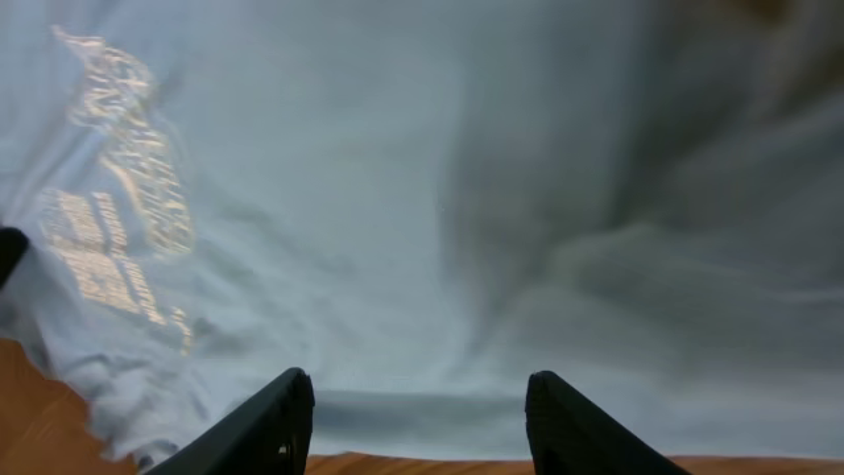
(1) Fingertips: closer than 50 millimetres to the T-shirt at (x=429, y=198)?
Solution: No.
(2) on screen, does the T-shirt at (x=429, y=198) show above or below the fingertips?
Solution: Above.
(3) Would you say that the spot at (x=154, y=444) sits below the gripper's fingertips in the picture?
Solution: Yes.
